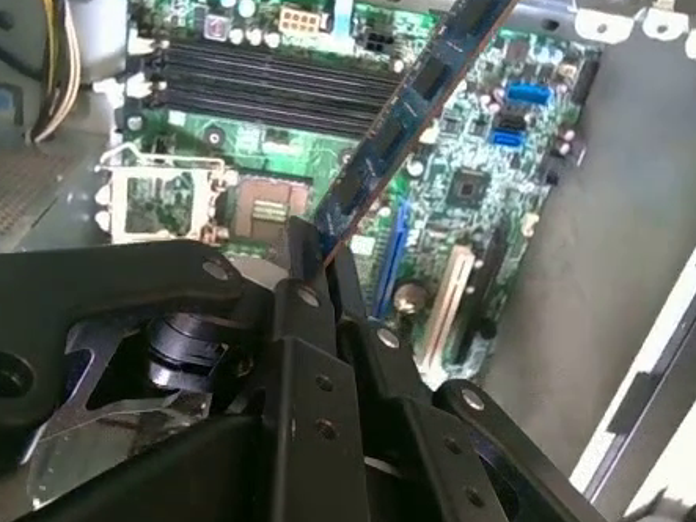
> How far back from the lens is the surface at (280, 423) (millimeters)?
78 mm
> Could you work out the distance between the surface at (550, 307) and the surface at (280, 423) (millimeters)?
307 mm
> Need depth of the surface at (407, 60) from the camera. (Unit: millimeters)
330 mm
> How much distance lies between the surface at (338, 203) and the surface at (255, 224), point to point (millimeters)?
215 mm
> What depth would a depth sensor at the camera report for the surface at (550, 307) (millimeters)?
360 mm
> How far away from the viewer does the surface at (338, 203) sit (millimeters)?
155 mm
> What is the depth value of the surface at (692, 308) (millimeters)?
229 mm
